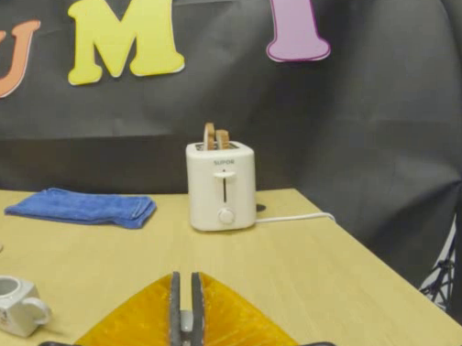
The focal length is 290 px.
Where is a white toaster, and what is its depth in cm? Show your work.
Location: (222, 178)
Edge pixels: (187, 188), (255, 183)
Span in pixels = √((255 − 187)² + (188 − 183)²) = 68 px
Actual span ≈ 12.5 cm
Distance from the camera = focal length × actual span / span in pixels = 290 × 12.5 / 68 = 53.3 cm
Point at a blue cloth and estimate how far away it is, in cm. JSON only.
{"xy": [55, 205], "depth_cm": 64.9}
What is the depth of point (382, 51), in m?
0.574
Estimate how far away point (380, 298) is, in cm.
24.4
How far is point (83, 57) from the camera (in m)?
0.798
